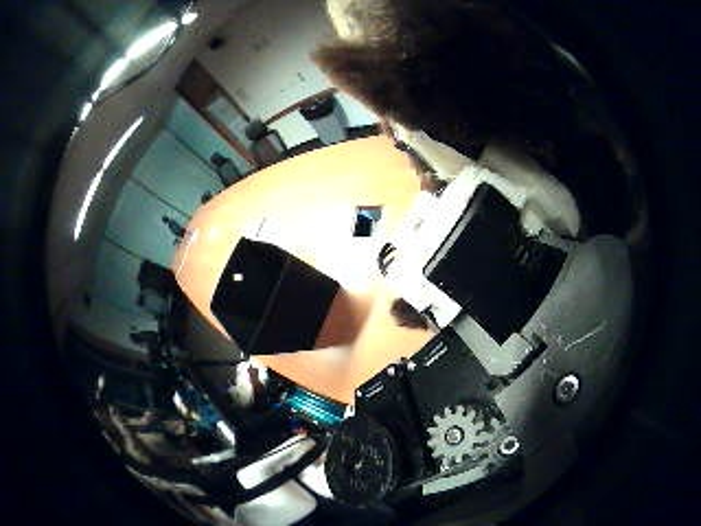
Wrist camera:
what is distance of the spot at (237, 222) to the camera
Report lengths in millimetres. 1151
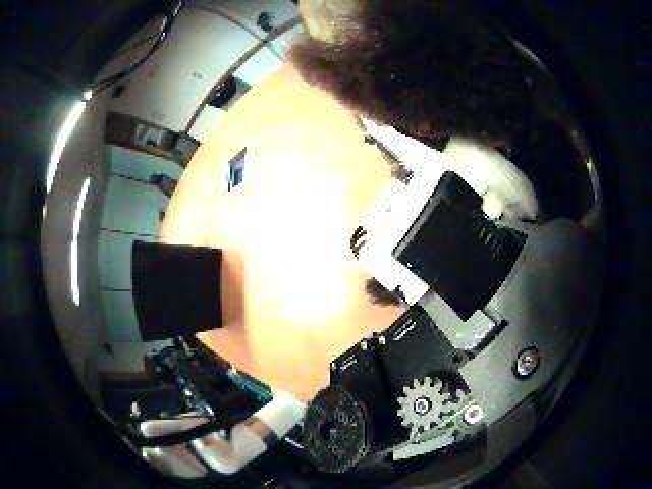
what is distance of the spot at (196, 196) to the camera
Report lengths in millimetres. 677
